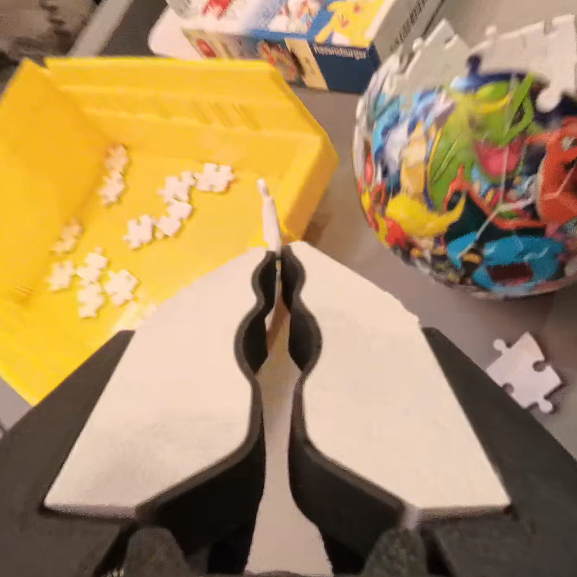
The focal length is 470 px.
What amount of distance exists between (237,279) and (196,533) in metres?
0.055

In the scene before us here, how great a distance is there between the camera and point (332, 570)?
0.807 ft

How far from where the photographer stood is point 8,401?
0.430 metres

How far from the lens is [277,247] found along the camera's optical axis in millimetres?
134

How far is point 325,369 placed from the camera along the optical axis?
8.5cm

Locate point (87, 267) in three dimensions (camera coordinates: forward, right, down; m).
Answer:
(0.427, -0.183, -0.019)

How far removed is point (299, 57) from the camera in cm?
34.8

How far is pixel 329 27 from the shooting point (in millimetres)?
320

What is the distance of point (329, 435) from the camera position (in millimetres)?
73

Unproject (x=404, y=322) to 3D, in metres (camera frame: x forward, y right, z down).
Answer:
(0.096, 0.023, 0.007)

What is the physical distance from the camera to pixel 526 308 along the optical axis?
0.247m

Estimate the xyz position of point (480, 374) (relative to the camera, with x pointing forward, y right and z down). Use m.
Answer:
(0.084, 0.034, 0.015)

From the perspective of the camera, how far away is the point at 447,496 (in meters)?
0.064
